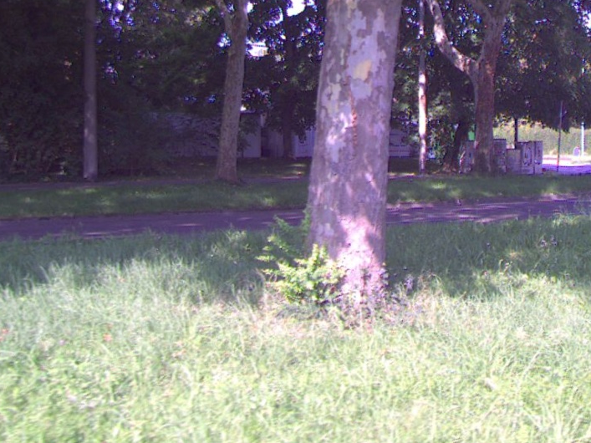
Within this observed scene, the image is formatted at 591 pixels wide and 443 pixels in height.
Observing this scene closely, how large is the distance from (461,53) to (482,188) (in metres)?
7.50

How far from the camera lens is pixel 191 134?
41.5 meters

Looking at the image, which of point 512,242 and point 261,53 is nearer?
point 512,242

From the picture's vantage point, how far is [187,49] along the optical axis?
36941mm

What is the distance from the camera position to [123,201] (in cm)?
1842

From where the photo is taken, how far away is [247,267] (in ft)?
24.7

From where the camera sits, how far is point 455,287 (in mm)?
6788

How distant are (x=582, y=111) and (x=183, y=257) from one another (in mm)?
28359

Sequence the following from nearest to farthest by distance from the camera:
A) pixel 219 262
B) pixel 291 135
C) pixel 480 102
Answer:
pixel 219 262 < pixel 480 102 < pixel 291 135

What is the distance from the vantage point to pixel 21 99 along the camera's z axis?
85.6ft

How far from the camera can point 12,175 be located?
1022 inches

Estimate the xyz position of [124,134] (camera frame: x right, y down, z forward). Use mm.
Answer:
(-5644, -2812, 27843)

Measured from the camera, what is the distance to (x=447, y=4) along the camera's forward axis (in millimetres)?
34620

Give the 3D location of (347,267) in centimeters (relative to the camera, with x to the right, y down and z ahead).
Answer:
(38, 32, 599)

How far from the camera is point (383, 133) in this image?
19.3ft

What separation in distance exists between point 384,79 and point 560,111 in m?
32.2

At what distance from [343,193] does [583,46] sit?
1151 inches

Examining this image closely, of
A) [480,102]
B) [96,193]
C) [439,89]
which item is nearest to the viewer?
[96,193]

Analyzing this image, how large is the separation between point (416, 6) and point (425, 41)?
294 centimetres

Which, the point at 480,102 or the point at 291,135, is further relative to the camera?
the point at 291,135

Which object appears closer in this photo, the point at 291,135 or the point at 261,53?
the point at 261,53

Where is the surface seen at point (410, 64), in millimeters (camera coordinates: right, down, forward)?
(4873, -6368, 34094)

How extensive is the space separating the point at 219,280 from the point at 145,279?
0.59 meters
